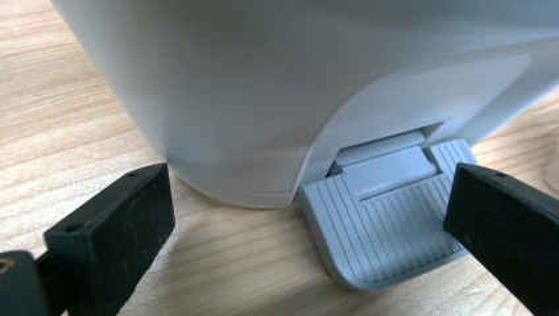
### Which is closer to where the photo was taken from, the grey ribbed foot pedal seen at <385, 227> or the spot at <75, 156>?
grey ribbed foot pedal seen at <385, 227>

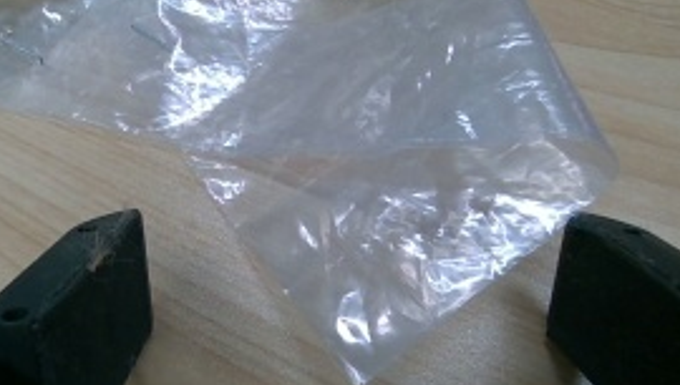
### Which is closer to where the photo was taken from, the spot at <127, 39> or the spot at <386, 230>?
spot at <386, 230>

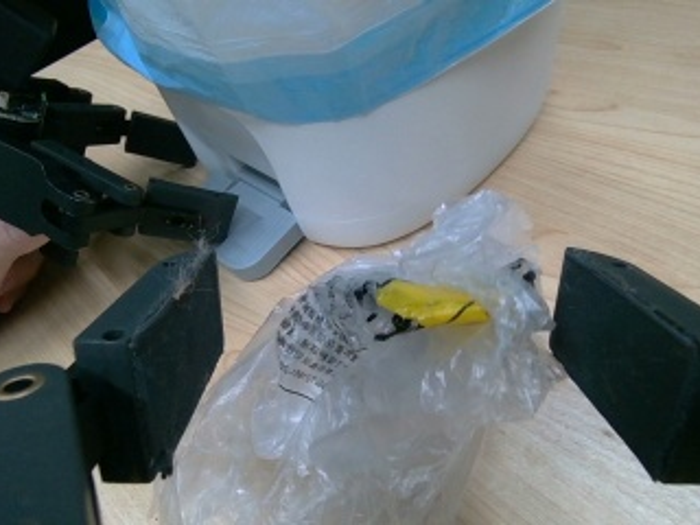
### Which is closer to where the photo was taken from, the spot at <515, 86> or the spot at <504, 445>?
spot at <504, 445>

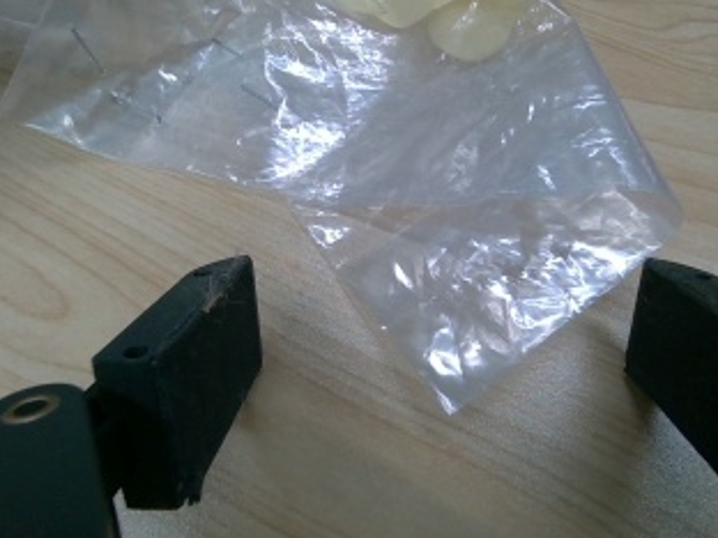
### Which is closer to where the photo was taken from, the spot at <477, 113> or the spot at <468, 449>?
spot at <468, 449>

